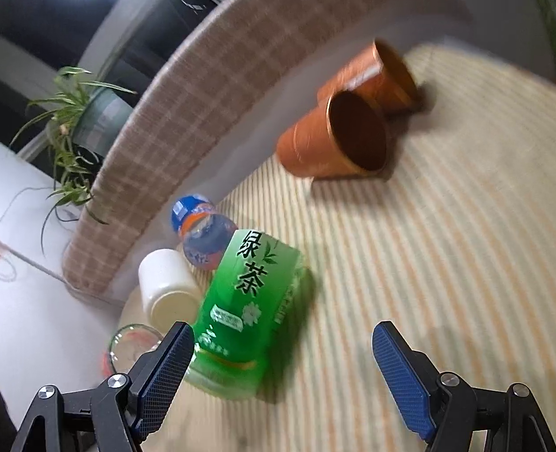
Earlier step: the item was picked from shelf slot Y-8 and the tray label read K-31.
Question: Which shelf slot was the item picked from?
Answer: Slot Y-8

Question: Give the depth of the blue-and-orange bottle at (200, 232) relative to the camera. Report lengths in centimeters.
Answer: 27.1 cm

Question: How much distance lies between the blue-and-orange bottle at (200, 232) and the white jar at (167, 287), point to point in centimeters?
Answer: 6.6 cm

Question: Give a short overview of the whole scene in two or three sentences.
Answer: A light wooden tabletop, seen at a tilt, holds a green container with Chinese writing, several other small containers and some orange-brown cup-like objects. Black gripper fingers show along the bottom edge. A woven grey-brown surface and a leafy plant are in the blurry background.

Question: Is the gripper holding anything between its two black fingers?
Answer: No, the space between the fingers is empty.

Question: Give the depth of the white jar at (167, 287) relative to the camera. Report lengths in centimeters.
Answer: 25.4 cm

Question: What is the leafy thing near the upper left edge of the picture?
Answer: It is a green plant with long, thin leaves.

